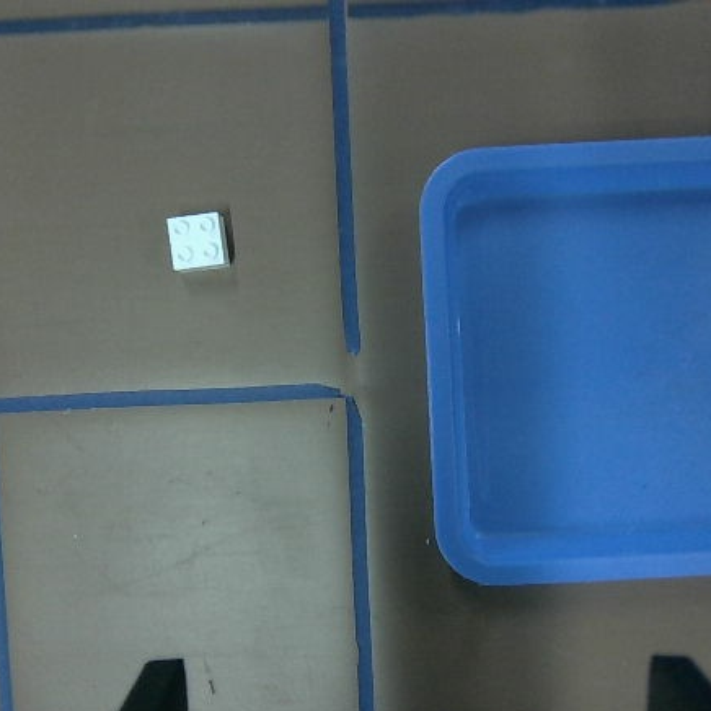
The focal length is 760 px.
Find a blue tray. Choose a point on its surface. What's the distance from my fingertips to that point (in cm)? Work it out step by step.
Where the fingertips would meet: pixel (421, 665), depth ≈ 16.0 cm
Blue tray: pixel (649, 310), depth ≈ 48.4 cm
Ahead = object depth - fingertip depth = 48.4 - 16.0 = 32.4 cm
Right of the fingertips ≈ 17.1 cm
Down from the fingertips ≈ -11.1 cm
Straight-line distance = √(ahead² + right² + down²) = √(32.4² + 17.1² + (-11.1)²) = 38.3 cm
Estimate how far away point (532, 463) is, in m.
0.491
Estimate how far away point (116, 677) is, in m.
0.503
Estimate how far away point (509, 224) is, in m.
0.481
